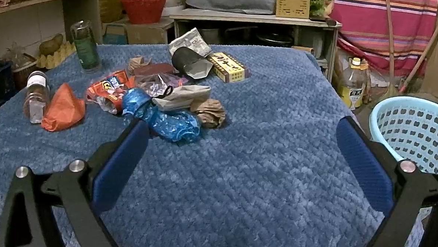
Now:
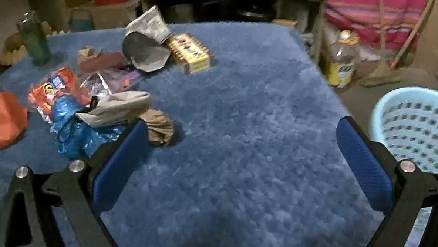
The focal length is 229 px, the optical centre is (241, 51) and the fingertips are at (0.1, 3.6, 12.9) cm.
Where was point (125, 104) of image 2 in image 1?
[193, 93]
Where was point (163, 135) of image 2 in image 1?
[218, 118]
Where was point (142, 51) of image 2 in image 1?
[192, 62]
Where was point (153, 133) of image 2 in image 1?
[210, 116]
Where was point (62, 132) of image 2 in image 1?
[137, 113]
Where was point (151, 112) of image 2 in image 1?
[210, 100]
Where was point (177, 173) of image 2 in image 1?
[229, 144]
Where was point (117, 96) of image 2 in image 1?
[186, 87]
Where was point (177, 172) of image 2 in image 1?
[229, 144]
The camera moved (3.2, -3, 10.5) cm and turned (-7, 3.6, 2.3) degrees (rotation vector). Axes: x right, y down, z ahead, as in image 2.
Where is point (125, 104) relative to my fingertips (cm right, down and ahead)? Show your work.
Match in image 1: (193, 93)
Lens distortion: too large to triangulate
Estimated depth ≈ 20.4 cm
Right of the camera ≈ -11.6 cm
Down from the camera ≈ 5.4 cm
Offset = (right, down, depth) - fingertips = (-11.6, 5.4, 20.4) - (0.1, 3.6, 12.9) = (-11.7, 1.8, 7.5) cm
Between the fingers? no
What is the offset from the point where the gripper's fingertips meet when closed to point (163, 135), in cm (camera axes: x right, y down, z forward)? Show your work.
Match in image 1: (218, 118)
Lens distortion: too large to triangulate
Estimated depth ≈ 22.3 cm
Right of the camera ≈ -8.3 cm
Down from the camera ≈ 9.0 cm
Offset = (right, down, depth) - fingertips = (-8.3, 9.0, 22.3) - (0.1, 3.6, 12.9) = (-8.4, 5.4, 9.4) cm
Between the fingers? no
